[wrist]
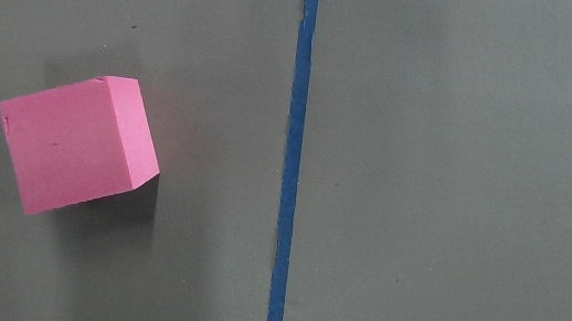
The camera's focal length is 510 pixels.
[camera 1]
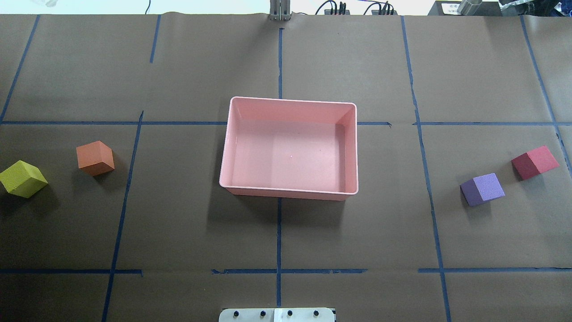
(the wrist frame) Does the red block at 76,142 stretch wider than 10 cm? no
